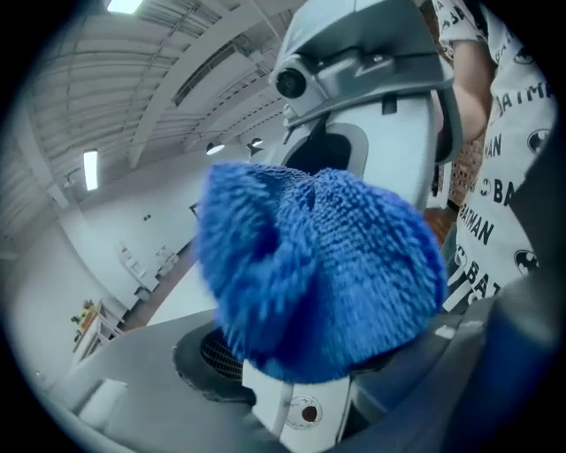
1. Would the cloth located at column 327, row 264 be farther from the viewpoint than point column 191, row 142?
No
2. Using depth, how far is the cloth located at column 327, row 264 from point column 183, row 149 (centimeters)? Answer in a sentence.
The straight-line distance between the cloth located at column 327, row 264 and point column 183, row 149 is 460.5 centimeters.
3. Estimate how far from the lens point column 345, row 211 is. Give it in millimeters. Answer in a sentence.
Seen from the camera, point column 345, row 211 lies at a depth of 50 millimeters.
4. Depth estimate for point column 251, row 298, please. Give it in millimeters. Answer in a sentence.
In this image, the depth of point column 251, row 298 is roughly 37 millimeters.
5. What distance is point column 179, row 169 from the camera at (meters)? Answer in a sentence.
From the viewpoint of this photo, point column 179, row 169 is 2.872 meters away.
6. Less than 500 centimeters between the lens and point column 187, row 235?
Yes
